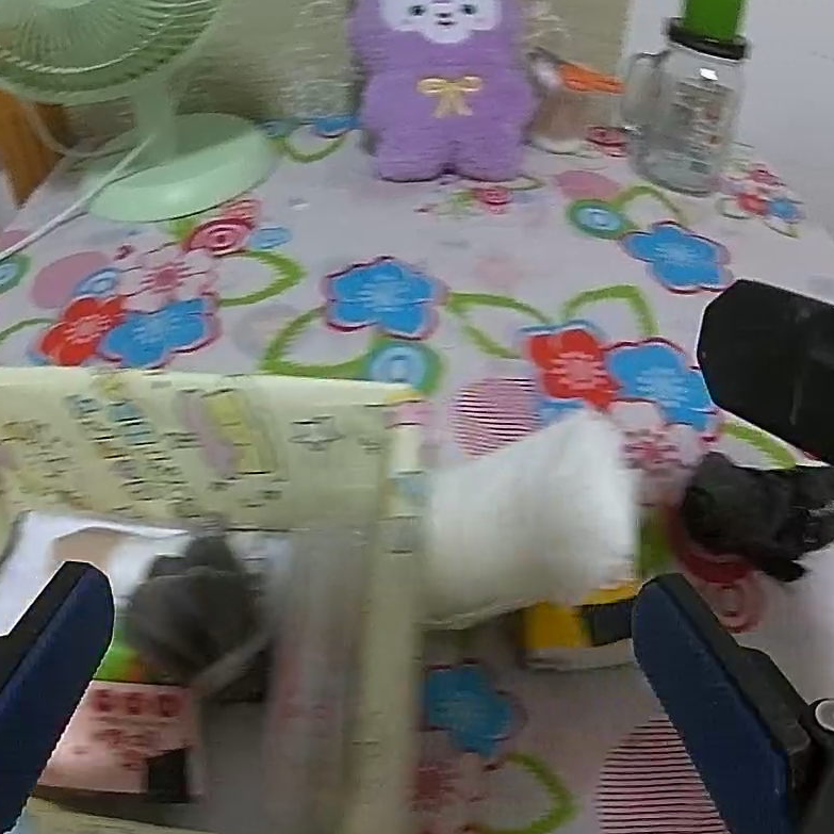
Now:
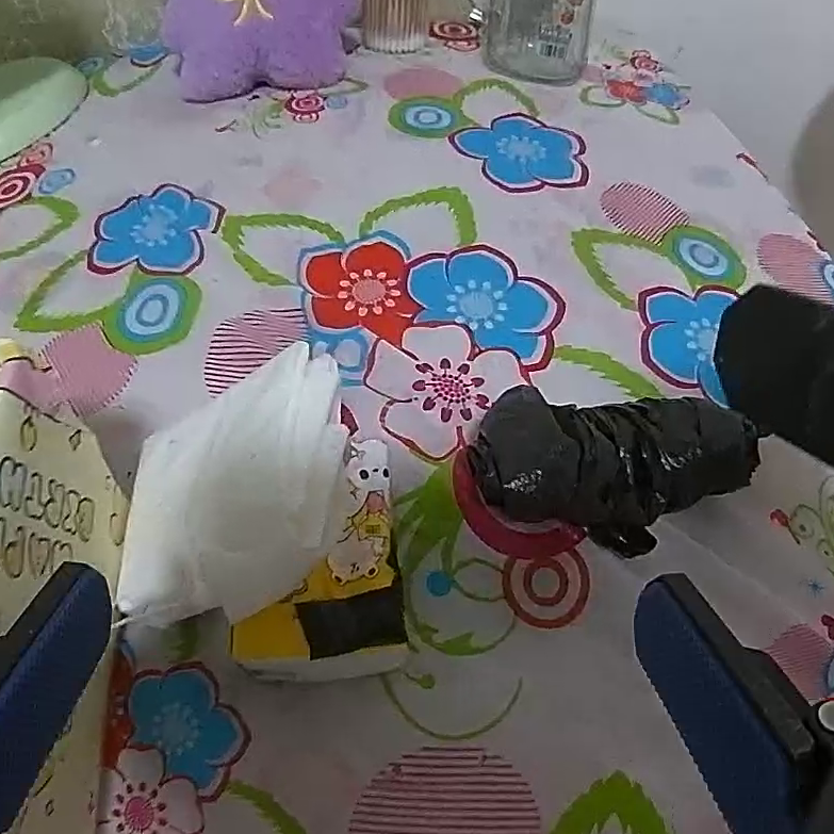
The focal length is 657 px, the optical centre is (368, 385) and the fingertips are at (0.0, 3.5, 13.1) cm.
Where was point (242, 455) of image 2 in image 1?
[553, 494]
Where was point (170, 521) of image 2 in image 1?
[478, 546]
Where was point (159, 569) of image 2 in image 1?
[467, 583]
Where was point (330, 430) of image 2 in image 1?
[618, 478]
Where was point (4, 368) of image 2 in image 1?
[402, 407]
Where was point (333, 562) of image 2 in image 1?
[599, 577]
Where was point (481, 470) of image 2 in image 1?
[697, 514]
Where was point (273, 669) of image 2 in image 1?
[551, 658]
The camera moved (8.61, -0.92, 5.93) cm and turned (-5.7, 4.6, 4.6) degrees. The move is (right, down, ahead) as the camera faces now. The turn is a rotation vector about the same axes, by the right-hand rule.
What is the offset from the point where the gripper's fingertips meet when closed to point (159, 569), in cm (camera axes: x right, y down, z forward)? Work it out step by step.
Match in image 1: (467, 583)
Lens distortion: too large to triangulate
Estimated depth ~ 17.8 cm
Right of the camera ~ -6.0 cm
Down from the camera ~ 5.3 cm
Offset = (right, down, depth) - fingertips = (-6.0, 5.3, 17.8) - (0.0, 3.5, 13.1) = (-6.0, 1.8, 4.7) cm
Between the fingers? no
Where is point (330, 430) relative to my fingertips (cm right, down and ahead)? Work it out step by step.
Match in image 1: (618, 478)
Lens distortion: too large to triangulate
Estimated depth ~ 17.3 cm
Right of the camera = (x - centre x) * depth / focal length = (330 - 368) * 17.3 / 657 = -1.0 cm
Down from the camera = (y - centre y) * depth / focal length = (430 - 385) * 17.3 / 657 = 1.2 cm
Offset = (right, down, depth) - fingertips = (-1.0, 1.2, 17.3) - (0.0, 3.5, 13.1) = (-1.0, -2.3, 4.2) cm
Between the fingers? no
